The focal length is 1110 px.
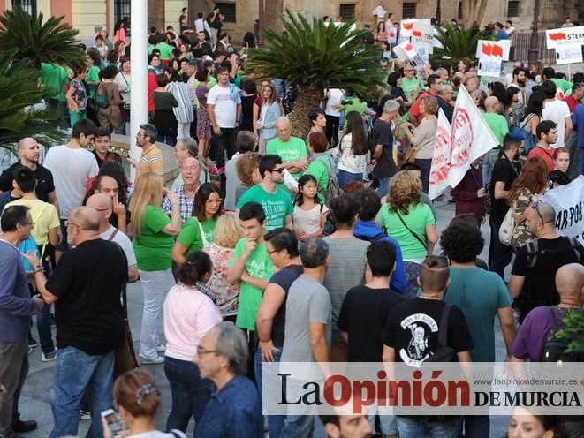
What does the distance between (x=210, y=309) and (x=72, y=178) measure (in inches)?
154

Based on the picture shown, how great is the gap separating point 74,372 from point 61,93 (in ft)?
35.8

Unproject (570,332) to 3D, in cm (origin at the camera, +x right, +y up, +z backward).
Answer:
(154, -63, -615)

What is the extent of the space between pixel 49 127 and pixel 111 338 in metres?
4.90

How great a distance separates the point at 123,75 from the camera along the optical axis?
1786 centimetres

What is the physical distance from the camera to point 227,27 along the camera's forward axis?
40882 millimetres

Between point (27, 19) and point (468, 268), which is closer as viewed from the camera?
point (468, 268)

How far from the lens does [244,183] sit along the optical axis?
33.4 ft

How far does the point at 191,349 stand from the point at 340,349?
1.06 meters

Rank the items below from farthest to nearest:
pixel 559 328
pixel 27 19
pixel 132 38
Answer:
pixel 27 19 > pixel 132 38 > pixel 559 328

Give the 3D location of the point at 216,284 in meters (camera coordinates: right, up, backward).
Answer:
(-0.54, -0.47, -7.95)

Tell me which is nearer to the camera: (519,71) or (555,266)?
(555,266)

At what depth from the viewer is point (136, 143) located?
13027 mm

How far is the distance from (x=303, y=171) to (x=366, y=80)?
399 cm

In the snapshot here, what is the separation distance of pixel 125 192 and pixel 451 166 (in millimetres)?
3619

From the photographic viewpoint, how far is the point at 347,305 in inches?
270

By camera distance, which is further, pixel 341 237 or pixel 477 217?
pixel 477 217

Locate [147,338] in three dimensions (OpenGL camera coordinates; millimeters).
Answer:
(-1189, -989, -9144)

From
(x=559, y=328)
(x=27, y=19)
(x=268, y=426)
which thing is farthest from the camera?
(x=27, y=19)

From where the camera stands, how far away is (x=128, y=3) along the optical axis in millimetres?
35194

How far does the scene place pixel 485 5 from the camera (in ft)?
137

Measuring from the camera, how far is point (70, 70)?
58.3 feet

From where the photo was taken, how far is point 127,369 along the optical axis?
7.23 m
